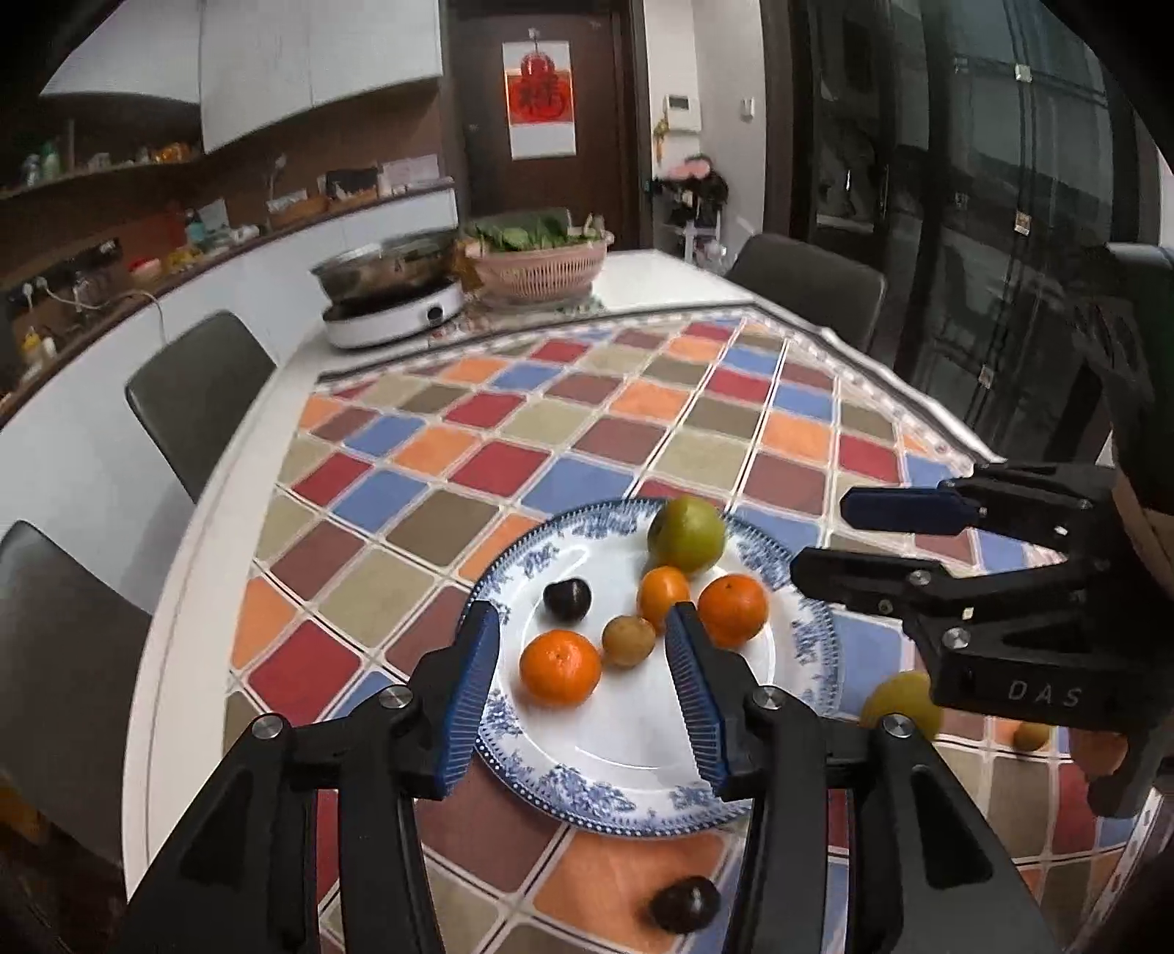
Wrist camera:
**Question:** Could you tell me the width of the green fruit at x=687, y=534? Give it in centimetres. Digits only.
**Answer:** 4.5

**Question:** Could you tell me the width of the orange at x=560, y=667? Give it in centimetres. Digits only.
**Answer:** 4.0

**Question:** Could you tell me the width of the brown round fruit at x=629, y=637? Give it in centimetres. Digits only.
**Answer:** 2.8

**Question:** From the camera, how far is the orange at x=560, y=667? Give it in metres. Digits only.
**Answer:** 0.204

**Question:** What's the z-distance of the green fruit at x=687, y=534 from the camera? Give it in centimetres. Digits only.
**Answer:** 25.1

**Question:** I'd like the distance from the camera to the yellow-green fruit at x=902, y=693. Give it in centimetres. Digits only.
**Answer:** 16.1

